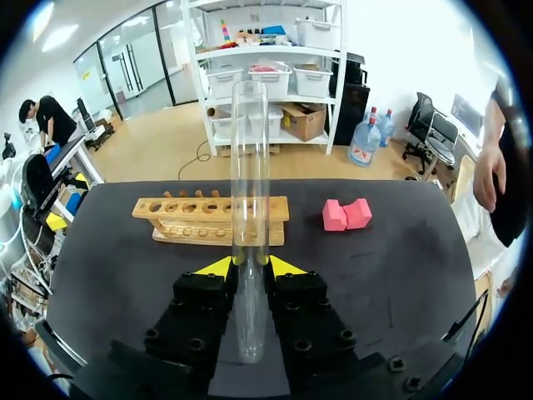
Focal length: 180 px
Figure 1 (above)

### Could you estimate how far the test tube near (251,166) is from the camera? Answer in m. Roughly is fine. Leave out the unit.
0.1

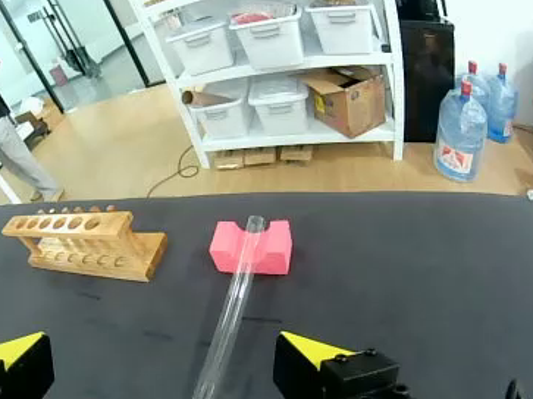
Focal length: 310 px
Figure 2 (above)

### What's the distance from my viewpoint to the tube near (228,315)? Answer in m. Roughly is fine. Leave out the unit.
0.3

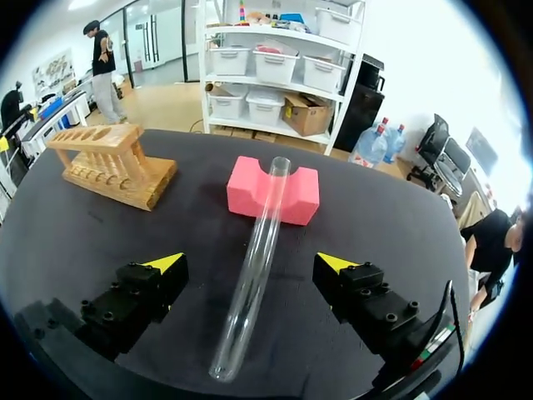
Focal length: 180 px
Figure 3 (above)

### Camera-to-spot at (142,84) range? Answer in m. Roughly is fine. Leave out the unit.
2.9

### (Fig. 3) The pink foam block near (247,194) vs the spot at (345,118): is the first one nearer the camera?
Yes.

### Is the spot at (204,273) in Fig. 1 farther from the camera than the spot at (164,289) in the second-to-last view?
No.

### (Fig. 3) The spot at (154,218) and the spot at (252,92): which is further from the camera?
spot at (252,92)

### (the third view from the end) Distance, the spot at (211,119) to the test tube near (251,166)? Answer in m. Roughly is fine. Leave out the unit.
1.5

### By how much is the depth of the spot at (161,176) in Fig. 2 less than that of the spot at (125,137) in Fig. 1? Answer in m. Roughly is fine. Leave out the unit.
0.5

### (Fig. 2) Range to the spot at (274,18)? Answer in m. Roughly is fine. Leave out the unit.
1.1

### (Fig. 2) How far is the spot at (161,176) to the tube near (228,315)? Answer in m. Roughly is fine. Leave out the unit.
1.8

